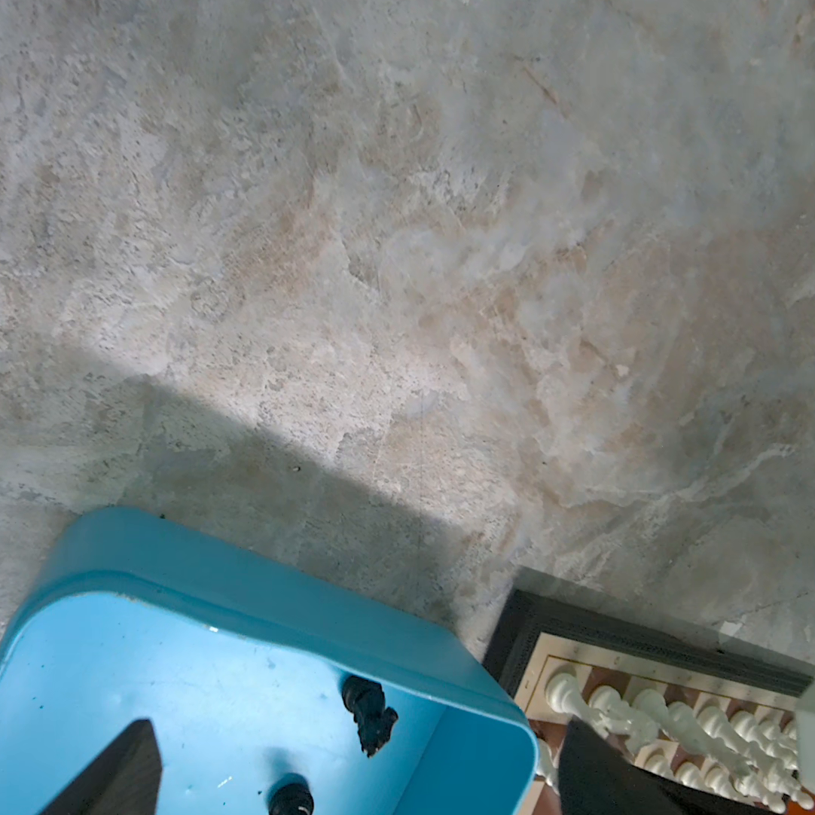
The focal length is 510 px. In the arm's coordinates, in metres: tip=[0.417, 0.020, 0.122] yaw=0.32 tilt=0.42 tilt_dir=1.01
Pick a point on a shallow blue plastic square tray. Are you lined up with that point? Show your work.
Shallow blue plastic square tray: at (129, 580)
Going straight down, the gripper lands at: (257, 534)
Offset right in the image ≈ -0.041 m
Offset up in the image ≈ 0.012 m (measured parallel to the ground, though from here the point appears below the landing spot)
Image right, in the arm's axes = (cos(yaw), sin(yaw)) = (cos(0.32), sin(0.32)) = (0.949, 0.315)
Image up, in the arm's axes = (-sin(yaw), cos(yaw)) = (-0.315, 0.949)
Move = offset right × image right + offset up × image up = -0.041 × (0.949, 0.315) + 0.012 × (-0.315, 0.949) = (-0.043, -0.002) m
Target = tip + move = (0.417, 0.020) + (-0.043, -0.002) = (0.374, 0.018) m
Length of the move = √((-0.043)² + (-0.002)²) = 0.043 m
Lined up (within 0.02 m)? 0.043 ≥ 0.02, so no
